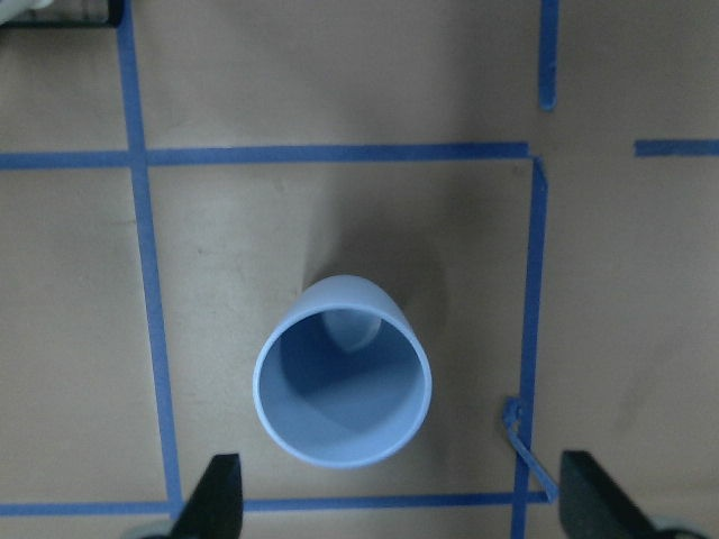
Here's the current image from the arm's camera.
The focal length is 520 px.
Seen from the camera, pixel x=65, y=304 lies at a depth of three hundred twenty-eight millimetres.
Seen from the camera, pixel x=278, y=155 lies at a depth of three hundred nine millimetres.
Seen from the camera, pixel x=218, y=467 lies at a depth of one hundred thirty-four millimetres.
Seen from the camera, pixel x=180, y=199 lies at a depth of three hundred fourteen millimetres.
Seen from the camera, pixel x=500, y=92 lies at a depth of three hundred three millimetres.
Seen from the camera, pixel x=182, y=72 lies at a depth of two hundred ninety-seven millimetres.
